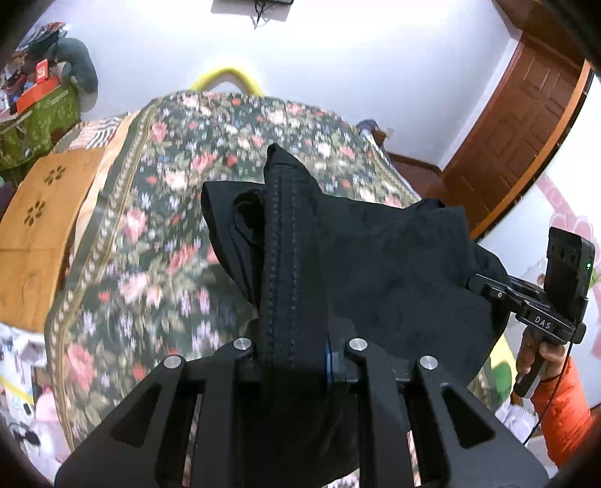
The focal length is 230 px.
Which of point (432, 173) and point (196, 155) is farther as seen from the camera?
point (432, 173)

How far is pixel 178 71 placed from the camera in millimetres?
893

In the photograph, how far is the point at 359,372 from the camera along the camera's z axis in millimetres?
66

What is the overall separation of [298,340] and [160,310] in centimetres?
21.6

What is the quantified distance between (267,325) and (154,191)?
0.426 meters

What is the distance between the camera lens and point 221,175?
40.9 cm

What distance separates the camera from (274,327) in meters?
0.076

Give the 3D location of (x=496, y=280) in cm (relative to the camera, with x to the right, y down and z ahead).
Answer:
(20.7, 4.1, 18.0)

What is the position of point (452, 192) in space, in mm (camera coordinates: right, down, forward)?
(1519, -507, 1941)

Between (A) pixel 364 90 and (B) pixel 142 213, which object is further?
(A) pixel 364 90

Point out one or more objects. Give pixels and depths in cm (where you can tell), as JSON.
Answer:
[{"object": "small black garment", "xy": [383, 263]}, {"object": "wooden door", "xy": [514, 132]}, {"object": "orange-brown wooden panel", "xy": [37, 224]}, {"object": "floral bedspread", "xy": [158, 241], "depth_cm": 34.2}]

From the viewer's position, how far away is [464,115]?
157.3 cm

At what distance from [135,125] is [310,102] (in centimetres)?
120.6

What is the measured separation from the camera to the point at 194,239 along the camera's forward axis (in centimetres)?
30.2

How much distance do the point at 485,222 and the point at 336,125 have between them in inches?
45.69

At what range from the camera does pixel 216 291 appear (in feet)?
0.792

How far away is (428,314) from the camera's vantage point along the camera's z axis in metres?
0.164

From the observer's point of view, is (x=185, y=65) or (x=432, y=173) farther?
(x=432, y=173)
